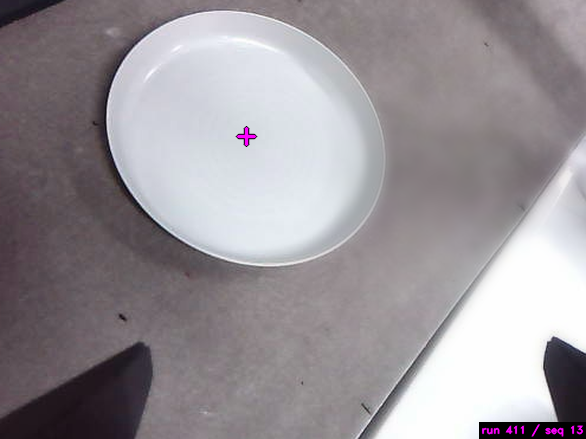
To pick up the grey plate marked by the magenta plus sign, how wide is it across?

188 mm

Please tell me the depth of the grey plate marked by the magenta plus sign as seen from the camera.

373 mm

